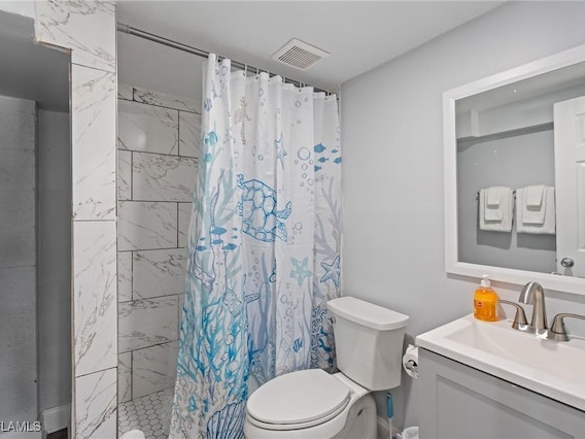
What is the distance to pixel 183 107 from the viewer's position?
7.89 feet

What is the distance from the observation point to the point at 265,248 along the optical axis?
1.79 metres

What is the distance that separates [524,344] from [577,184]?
632mm

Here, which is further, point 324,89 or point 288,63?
point 324,89

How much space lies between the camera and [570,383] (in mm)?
783

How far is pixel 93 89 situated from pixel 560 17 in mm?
1879

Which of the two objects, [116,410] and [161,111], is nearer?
[116,410]

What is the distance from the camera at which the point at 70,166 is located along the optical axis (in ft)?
4.08

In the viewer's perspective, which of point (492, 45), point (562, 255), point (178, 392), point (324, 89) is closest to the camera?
point (562, 255)

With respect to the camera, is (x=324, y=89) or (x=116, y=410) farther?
(x=324, y=89)

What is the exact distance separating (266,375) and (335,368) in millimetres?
548

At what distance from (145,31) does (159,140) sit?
911 mm

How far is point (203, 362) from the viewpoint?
1544 mm

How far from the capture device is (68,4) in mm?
1214

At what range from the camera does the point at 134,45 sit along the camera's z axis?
1.63 meters

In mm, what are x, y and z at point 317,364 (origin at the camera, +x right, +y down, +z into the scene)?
(173, 975, 2008)

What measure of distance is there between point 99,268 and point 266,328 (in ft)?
3.15

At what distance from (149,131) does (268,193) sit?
1157 mm

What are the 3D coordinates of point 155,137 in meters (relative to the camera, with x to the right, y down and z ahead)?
(-1.04, -0.62, 2.29)

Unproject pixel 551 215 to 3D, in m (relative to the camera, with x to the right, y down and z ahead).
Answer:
(1.03, -0.01, 1.16)

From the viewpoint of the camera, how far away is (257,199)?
1.76 metres

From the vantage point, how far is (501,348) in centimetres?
117

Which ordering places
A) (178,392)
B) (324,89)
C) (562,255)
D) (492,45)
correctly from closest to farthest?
(562,255) → (492,45) → (178,392) → (324,89)
